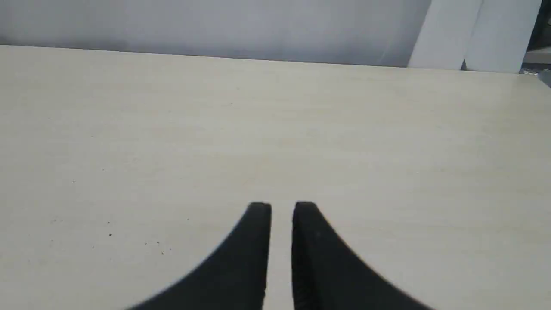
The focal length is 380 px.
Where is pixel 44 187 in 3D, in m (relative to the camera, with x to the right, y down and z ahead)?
(-0.222, 0.040, 0.373)

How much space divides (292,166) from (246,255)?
1.147 ft

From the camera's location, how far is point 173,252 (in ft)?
1.050

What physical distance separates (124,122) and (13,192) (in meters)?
0.149

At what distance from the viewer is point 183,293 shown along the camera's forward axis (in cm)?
6.6

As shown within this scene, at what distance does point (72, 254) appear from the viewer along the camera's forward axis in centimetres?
31.1

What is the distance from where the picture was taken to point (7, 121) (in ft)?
1.512

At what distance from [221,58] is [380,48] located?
0.925ft

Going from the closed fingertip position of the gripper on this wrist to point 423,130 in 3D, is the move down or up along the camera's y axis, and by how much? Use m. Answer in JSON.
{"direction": "up", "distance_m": 0.047}

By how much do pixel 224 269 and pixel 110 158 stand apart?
0.382m

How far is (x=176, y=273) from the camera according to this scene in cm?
30.4

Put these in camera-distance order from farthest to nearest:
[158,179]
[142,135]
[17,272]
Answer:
1. [142,135]
2. [158,179]
3. [17,272]

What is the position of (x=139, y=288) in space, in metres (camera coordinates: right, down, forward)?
(-0.102, 0.107, 0.289)

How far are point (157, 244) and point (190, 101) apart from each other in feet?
0.843

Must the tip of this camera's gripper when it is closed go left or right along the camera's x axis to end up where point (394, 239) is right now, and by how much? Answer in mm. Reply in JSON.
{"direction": "right", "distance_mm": 105}

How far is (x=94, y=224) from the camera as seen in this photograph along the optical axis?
339 mm

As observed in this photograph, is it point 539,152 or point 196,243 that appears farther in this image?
point 539,152

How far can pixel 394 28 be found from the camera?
669mm

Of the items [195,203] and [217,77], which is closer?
[195,203]

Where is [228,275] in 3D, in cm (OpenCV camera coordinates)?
(-0.9, 2.5, 7.4)

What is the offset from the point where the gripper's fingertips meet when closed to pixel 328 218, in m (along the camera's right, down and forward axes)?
(0.047, 0.043, 0.245)

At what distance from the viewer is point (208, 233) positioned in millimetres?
340

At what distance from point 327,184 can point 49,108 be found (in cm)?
36.3

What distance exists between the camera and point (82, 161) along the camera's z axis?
410 millimetres

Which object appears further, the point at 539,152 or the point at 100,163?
the point at 539,152

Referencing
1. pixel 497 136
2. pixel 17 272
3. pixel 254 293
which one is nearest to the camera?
pixel 254 293

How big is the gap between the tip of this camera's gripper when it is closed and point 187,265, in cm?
21.5
